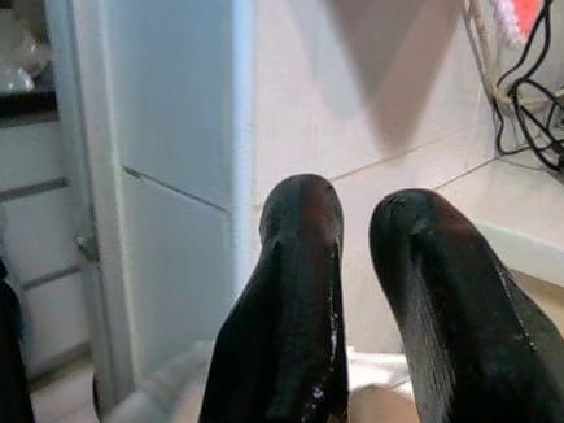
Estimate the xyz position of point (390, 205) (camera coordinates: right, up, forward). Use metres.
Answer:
(0.020, 0.001, 0.093)

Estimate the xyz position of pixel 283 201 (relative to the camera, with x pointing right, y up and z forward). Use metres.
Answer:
(0.000, 0.002, 0.092)

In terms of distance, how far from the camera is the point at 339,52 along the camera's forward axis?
13.72 inches

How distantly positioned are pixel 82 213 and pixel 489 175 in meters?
0.448

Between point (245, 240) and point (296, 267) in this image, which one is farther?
point (245, 240)

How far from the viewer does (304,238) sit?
0.078 metres

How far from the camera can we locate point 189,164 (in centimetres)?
36.7

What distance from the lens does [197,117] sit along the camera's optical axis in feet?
1.133

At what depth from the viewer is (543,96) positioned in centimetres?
65.7

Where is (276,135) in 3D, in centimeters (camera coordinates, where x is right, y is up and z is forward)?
(-0.3, 4.9, 33.6)

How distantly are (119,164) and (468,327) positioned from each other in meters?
0.399

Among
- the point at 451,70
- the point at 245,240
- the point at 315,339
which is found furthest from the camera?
the point at 451,70

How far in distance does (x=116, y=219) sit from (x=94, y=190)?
32 millimetres

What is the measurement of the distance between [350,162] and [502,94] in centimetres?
26.8

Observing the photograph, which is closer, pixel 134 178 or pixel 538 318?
pixel 538 318

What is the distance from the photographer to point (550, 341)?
6.1cm

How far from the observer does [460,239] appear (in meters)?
0.075

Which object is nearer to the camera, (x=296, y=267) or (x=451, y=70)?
(x=296, y=267)

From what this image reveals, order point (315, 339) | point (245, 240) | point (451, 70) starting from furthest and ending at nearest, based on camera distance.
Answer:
point (451, 70)
point (245, 240)
point (315, 339)

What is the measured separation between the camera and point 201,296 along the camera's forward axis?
0.411m

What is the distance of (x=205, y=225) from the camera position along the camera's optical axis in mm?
378

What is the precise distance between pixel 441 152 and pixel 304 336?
1.577 ft

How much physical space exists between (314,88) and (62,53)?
0.623ft
